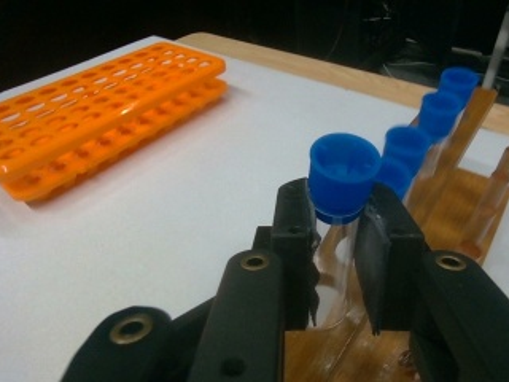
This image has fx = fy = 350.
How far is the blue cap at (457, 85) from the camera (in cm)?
16.5
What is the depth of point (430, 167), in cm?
16.4
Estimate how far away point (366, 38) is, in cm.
168.0
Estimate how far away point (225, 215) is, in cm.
27.7
